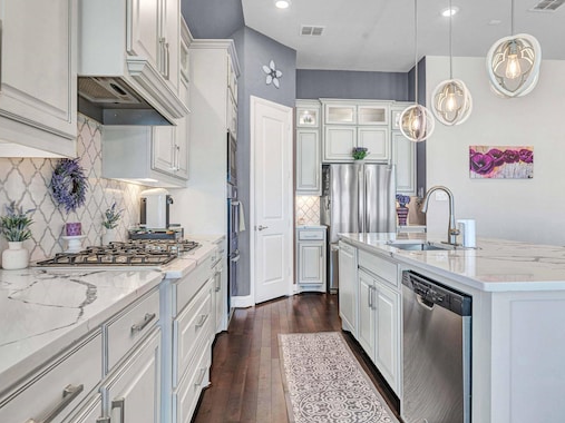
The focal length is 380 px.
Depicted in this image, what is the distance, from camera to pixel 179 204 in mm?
3559

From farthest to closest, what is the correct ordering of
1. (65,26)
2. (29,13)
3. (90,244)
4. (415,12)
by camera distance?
1. (415,12)
2. (90,244)
3. (65,26)
4. (29,13)

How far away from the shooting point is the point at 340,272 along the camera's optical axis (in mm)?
3579

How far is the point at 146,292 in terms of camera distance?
1.27 m

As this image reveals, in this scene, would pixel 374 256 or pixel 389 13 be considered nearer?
pixel 374 256

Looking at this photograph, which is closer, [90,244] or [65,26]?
[65,26]

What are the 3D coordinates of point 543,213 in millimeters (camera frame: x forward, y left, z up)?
(5253, -3774, -25)

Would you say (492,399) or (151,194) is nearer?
(492,399)

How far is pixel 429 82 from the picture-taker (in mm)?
5172

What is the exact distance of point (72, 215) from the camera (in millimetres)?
1974

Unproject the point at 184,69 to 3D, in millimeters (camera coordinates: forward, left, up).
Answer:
(3256, 823, 1198)

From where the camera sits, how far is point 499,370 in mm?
1164

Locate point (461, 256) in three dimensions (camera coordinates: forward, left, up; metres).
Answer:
(1.79, -0.88, -0.22)

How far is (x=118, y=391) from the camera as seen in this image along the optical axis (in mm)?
1033

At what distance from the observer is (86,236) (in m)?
2.09

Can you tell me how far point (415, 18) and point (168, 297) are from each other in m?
4.20

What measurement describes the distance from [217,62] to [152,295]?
9.27ft

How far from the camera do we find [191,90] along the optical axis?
361 centimetres

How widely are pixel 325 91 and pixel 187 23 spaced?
2.51 metres

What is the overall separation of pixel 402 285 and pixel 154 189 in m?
2.32

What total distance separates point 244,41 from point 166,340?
153 inches

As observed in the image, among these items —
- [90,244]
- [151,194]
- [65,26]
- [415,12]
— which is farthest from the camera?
[415,12]

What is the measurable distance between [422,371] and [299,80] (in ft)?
16.5
